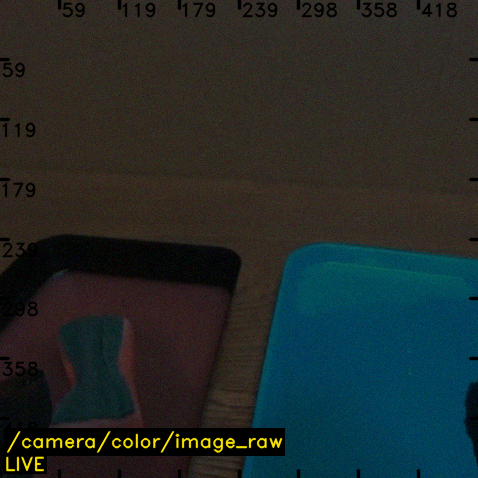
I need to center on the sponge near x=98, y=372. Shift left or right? Left.
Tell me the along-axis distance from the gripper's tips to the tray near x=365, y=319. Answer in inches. 8.9 inches.
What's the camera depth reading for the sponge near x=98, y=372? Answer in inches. 10.7 inches.
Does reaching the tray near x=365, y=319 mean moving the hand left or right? Right.
